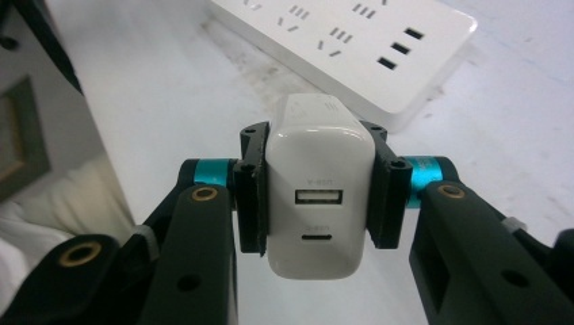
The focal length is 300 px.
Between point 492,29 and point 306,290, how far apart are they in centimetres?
22.8

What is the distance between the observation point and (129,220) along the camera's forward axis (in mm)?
405

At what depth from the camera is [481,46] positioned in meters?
0.21

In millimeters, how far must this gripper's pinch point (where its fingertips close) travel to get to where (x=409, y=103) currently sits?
105

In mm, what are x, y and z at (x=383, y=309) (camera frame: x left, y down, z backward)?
(-57, 87, -173)

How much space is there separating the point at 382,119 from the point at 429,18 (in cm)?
7.5

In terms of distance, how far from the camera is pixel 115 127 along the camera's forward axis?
275 mm

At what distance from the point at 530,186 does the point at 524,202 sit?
11 millimetres

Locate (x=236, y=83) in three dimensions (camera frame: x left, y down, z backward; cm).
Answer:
(4.4, -6.8, -25.6)

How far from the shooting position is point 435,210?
0.231 ft

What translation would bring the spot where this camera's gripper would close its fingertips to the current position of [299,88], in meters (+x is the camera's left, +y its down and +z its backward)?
(-0.002, -0.066, -0.126)

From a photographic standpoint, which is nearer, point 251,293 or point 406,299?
point 406,299

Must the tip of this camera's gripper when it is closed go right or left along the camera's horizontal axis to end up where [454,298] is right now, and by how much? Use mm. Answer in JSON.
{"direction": "right", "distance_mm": 25}

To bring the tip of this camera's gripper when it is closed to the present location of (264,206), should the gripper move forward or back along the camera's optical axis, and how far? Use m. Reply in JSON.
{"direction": "back", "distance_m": 0.020}

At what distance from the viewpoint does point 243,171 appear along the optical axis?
8.4cm

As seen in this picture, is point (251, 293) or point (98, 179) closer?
point (251, 293)

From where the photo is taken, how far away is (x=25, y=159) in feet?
4.53

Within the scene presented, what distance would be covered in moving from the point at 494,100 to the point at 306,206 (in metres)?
0.18

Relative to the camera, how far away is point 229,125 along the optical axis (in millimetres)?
243

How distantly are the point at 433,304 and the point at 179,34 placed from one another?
31.2cm

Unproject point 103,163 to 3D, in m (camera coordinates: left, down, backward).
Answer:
(0.267, 0.002, -0.426)

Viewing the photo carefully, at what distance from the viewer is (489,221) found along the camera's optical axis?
0.212ft

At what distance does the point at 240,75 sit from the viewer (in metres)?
0.26

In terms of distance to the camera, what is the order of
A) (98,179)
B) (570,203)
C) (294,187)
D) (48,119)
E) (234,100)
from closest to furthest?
(294,187), (570,203), (234,100), (98,179), (48,119)

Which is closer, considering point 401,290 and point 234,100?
point 401,290

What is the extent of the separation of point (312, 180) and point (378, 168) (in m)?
0.02

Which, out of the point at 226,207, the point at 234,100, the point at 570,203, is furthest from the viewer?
the point at 234,100
